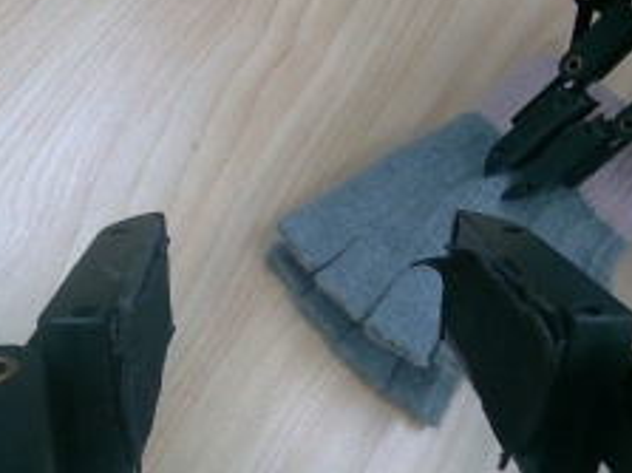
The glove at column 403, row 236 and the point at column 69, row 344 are eighteen centimetres apart.
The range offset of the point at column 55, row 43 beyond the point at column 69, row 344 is nineteen centimetres.
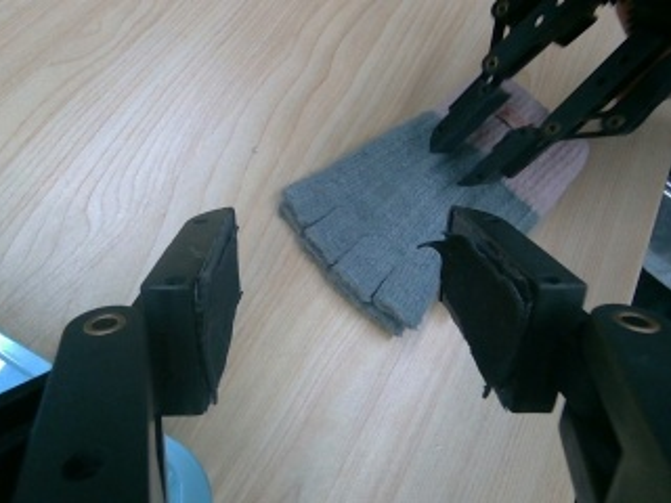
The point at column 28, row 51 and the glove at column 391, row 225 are twenty-two centimetres apart.
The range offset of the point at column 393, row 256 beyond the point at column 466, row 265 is fourteen centimetres.
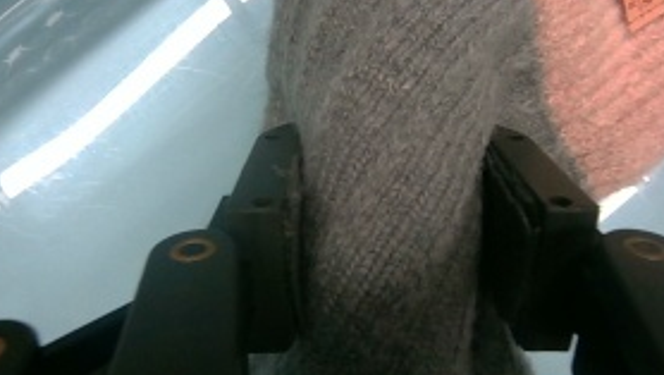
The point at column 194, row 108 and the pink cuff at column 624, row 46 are eleven centimetres apart.
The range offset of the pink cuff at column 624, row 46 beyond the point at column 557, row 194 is four centimetres.
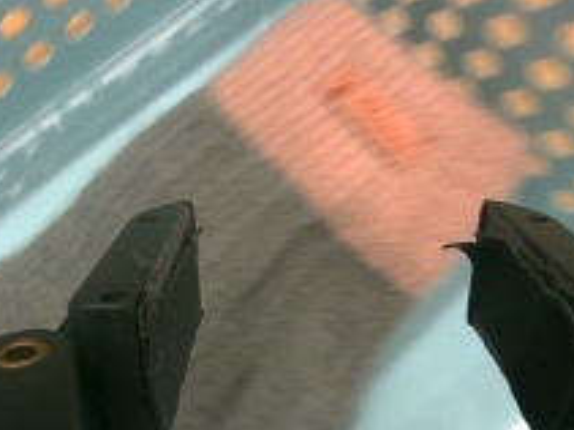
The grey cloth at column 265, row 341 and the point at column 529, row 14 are eleven centimetres apart.
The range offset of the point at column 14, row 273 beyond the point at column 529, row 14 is four centimetres.
